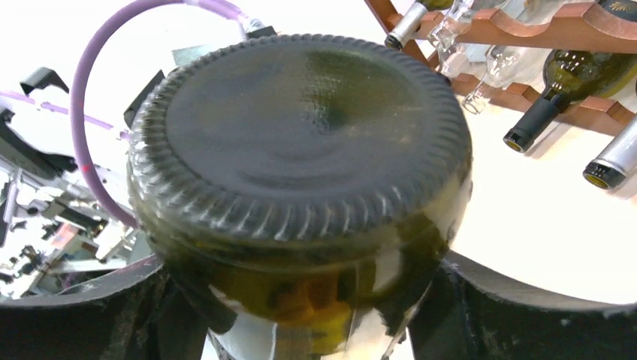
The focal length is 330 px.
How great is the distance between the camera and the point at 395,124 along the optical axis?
0.068m

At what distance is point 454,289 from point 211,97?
0.246 ft

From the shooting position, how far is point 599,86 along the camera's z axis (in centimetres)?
33.6

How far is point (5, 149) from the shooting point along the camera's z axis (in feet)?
1.236

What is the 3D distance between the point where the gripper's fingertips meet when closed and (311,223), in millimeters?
95

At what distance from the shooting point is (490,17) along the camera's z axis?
338 millimetres

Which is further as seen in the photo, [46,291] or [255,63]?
[46,291]

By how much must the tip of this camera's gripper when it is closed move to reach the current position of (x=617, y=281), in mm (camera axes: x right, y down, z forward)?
(251, 62, 116)

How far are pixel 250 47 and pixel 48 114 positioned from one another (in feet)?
1.197

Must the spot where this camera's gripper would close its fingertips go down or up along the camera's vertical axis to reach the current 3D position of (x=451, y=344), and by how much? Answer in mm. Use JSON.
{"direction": "down", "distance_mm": 21}

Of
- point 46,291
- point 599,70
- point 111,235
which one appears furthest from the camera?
point 46,291

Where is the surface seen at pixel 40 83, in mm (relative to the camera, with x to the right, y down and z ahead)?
(-294, -104, 339)

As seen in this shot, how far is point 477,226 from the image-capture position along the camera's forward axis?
0.375 m

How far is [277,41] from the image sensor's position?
0.275ft

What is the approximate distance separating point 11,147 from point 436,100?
482 millimetres

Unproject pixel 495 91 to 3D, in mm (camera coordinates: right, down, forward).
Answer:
(242, -125, 441)

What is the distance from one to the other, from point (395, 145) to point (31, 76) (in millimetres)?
442

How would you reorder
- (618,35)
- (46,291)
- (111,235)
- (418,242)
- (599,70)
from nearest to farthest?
(418,242)
(618,35)
(599,70)
(111,235)
(46,291)

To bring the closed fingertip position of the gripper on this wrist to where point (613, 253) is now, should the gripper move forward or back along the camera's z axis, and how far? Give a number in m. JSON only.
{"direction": "forward", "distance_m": 0.128}

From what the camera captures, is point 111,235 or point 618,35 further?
point 111,235

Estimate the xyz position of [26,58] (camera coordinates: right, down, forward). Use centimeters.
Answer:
(-56.8, -24.2, 62.5)

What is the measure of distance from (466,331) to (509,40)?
0.361 m

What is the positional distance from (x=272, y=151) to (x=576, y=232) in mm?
353

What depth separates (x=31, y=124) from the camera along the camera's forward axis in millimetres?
345

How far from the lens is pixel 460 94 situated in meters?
0.513

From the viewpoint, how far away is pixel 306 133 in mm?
68

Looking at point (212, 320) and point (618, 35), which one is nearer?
point (212, 320)
